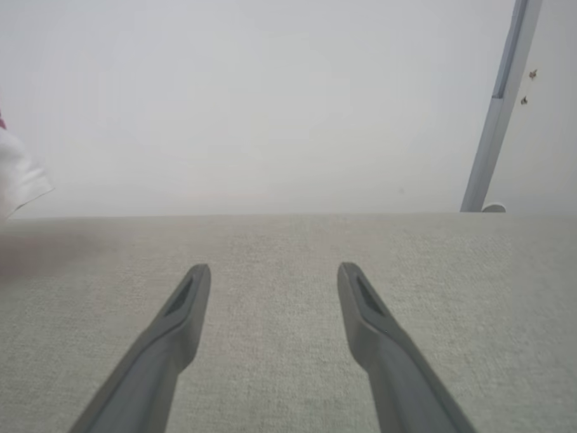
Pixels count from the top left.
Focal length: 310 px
### What is the depth value of the spot at pixel 275,160 (m)? No need to be exact. Number only.
0.50

### I'm checking: the spot at pixel 294,133 further than 0.95 m from the camera? True or false?
False

### distance camera the spot at pixel 334,141
Use m. No need to be exact. Number only.
0.48

### From where this photo was taken, how far away is the spot at pixel 122,195 (m)? No need to be exact. Number only.
0.53

### Who's closer to the camera, the spot at pixel 409,48 or the spot at pixel 375,231?
spot at pixel 375,231

### What's the distance to the spot at pixel 421,129 from the camera position (m)? No need to be exact. Number only.
0.47

### Let me check the distance from the spot at pixel 409,48 to the spot at pixel 375,231. Use m. No need to be exact. Number only.
0.27

### How much is the distance from the spot at pixel 275,160 to the spot at pixel 122,195 (m)? No need to be exact. Number only.
0.28

